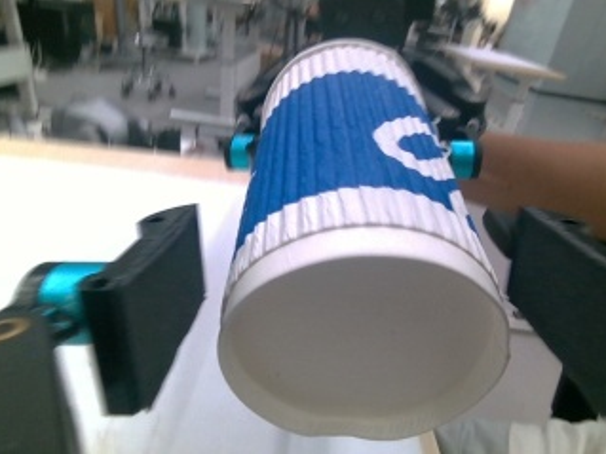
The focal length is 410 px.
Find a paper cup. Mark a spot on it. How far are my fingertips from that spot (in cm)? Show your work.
Where the fingertips would meet: at (356, 232), depth ≈ 11.2 cm
Paper cup: at (361, 337), depth ≈ 8.1 cm
Ahead = object depth − fingertip depth = 8.1 − 11.2 = -3.1 cm
Right of the fingertips ≈ -0.2 cm
Down from the fingertips ≈ 2.0 cm
Distance = √(ahead² + right² + down²) = √((-3.1)² + (-0.2)² + 2.0²) = 3.7 cm
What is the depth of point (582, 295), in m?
0.08
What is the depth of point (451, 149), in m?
0.16
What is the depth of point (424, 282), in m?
0.07
